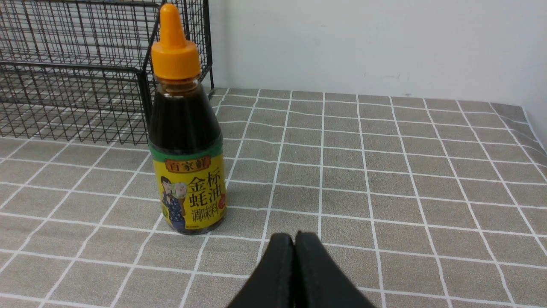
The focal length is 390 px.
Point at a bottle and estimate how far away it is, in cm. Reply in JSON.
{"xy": [185, 134], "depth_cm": 28.0}
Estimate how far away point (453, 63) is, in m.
0.544
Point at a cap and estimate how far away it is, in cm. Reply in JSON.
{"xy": [175, 54], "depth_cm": 25.6}
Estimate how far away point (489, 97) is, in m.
0.570
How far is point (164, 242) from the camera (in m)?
0.330
